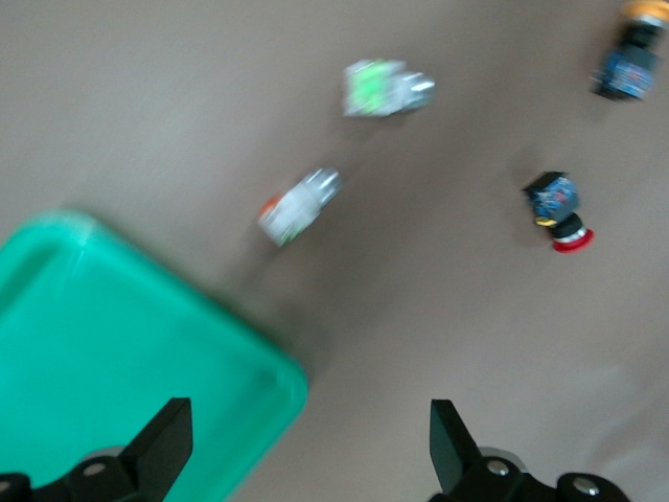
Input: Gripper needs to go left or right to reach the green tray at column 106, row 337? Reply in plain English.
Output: Hmm, left.
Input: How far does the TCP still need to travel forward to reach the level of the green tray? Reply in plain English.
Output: Approx. 6.5 in.
